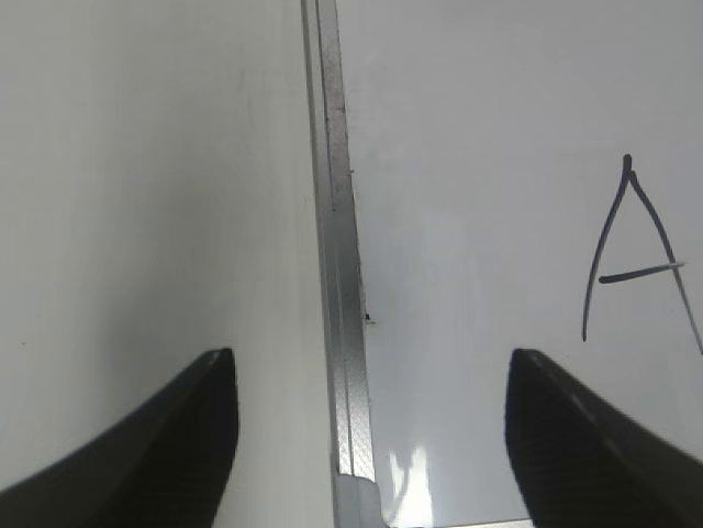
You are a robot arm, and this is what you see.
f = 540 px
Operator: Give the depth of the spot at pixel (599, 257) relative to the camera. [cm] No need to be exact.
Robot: 28 centimetres
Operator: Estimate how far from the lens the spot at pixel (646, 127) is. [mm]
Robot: 294 millimetres
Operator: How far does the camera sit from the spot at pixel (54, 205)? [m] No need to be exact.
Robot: 0.27 metres
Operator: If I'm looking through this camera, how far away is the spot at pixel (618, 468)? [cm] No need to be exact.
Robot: 7 centimetres
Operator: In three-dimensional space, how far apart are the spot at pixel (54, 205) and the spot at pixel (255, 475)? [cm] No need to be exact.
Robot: 16 centimetres
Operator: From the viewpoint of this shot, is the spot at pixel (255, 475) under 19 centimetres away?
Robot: no
